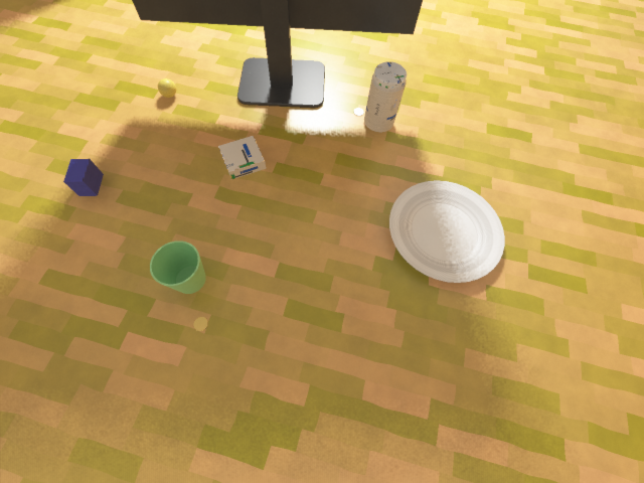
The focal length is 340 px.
What is the direct line distance between the jar at pixel [384, 96] and the monitor at pixel [279, 37]?
[A] 0.54 m [B] 0.07 m [C] 0.14 m [D] 0.27 m
Answer: D
Determine the distance from the block at pixel [84, 177] to the box at pixel [243, 157].
[A] 0.32 m [B] 0.68 m
Answer: A
Say how far the surface at [470, 239] is from the surface at [272, 65].
[A] 0.12 m [B] 0.36 m [C] 0.61 m [D] 0.21 m
Answer: C
I need the actual distance from the surface at [611, 328] to the surface at [415, 215], not the on-screen one.
[A] 0.42 m [B] 0.26 m
Answer: A
What depth does the camera see the box at pixel [243, 157] at?
[A] 1.33 m [B] 0.42 m [C] 0.75 m
Answer: C
How far is the jar at pixel [384, 96] from me, looking through this camera?
[A] 0.73 m [B] 2.94 m [C] 0.37 m [D] 1.47 m
Answer: A
